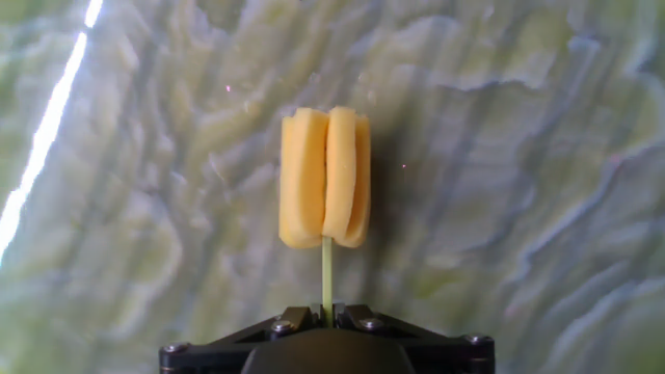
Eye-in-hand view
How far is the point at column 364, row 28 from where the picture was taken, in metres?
0.230
